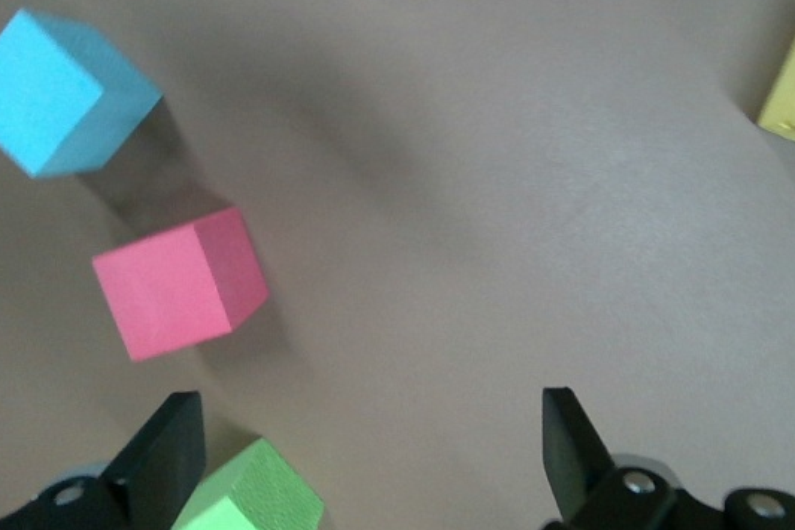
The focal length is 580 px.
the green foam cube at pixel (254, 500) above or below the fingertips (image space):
below
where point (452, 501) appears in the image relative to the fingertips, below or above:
below
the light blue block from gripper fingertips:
24 centimeters
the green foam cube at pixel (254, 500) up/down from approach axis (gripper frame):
down by 13 centimeters
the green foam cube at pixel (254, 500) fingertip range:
21 centimeters
